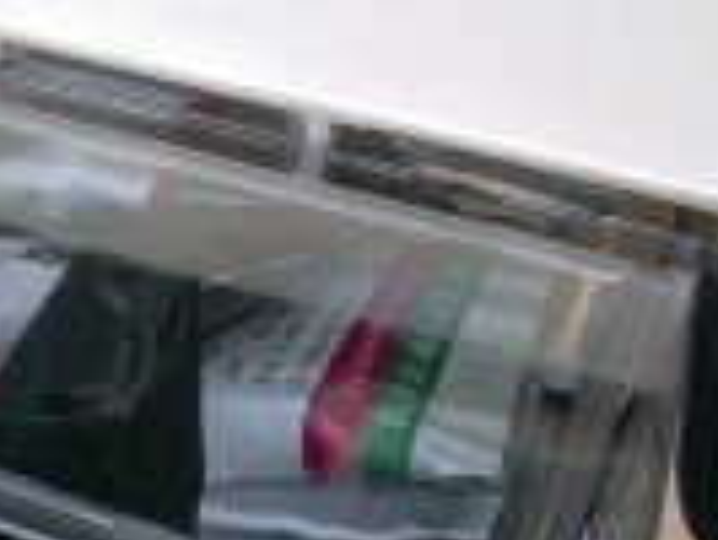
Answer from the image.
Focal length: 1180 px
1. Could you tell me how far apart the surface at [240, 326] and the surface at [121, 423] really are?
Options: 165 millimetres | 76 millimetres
76 millimetres
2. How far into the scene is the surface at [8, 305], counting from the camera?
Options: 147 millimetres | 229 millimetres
147 millimetres
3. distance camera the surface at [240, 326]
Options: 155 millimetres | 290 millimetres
155 millimetres
